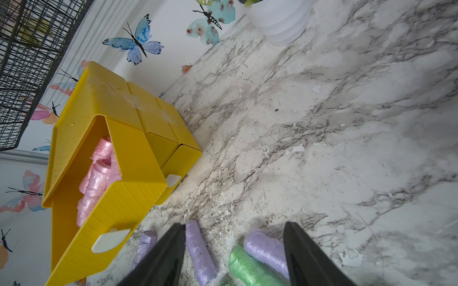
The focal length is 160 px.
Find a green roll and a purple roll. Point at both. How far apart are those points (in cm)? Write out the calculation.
Green roll: pixel (247, 268), depth ~ 24.8 cm
Purple roll: pixel (264, 247), depth ~ 24.2 cm
Offset across the image ~ 4.3 cm
Depth offset = 24.8 - 24.2 = 0.6 cm
Total distance = sqrt(offset across the image**2 + depth offset**2) = sqrt(4.3**2 + 0.6**2) = 4.3 cm
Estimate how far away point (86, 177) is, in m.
0.278
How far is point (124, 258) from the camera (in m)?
0.472
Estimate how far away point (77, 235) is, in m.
0.180
